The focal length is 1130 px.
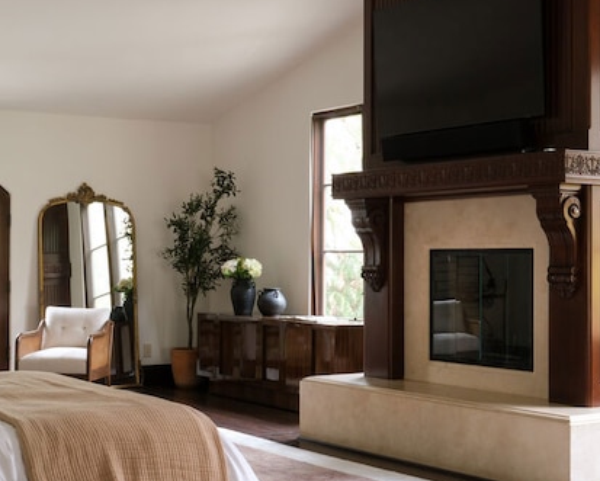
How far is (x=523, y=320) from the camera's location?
613cm

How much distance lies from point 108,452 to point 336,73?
5458 mm

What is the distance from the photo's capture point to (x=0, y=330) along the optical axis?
909 centimetres

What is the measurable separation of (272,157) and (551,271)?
3988 millimetres

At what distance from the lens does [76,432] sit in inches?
142

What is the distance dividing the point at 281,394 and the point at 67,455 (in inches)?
193

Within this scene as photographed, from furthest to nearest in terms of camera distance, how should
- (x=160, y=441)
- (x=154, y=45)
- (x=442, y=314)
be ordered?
(x=154, y=45) → (x=442, y=314) → (x=160, y=441)

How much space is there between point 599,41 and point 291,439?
302 centimetres

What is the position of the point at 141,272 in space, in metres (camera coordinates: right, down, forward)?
(-1.38, 0.28, 9.81)

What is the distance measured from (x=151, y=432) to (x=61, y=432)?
0.30m

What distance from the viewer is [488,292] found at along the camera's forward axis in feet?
20.9

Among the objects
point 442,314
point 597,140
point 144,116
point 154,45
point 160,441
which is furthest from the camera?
point 144,116

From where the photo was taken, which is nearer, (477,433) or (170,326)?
(477,433)

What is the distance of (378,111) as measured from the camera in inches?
269

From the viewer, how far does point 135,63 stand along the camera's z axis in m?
8.63

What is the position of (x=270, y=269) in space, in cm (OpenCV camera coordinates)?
(-24, 24, 934)

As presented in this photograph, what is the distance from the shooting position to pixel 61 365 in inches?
329

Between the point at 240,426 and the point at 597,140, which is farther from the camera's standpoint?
the point at 240,426

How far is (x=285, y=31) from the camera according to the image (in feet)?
27.6

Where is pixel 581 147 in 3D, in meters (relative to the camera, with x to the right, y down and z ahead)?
(1.40, -0.46, 5.62)

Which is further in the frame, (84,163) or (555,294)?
(84,163)

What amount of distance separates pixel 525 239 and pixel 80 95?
4.38 metres

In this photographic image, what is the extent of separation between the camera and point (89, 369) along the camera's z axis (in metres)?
8.30
